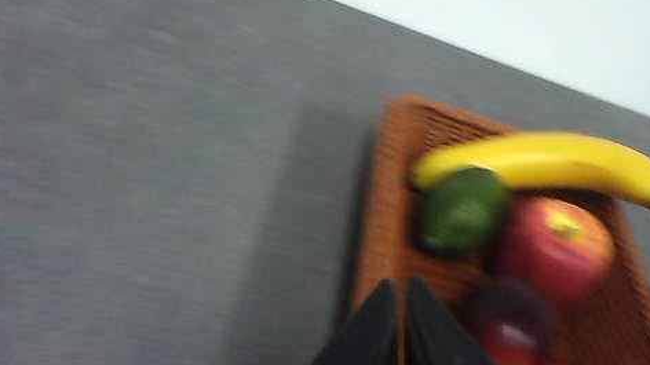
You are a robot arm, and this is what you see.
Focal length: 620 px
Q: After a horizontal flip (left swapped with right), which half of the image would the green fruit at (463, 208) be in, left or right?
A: left
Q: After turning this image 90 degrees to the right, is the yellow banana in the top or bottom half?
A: bottom
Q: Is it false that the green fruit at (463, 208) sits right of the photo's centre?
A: no
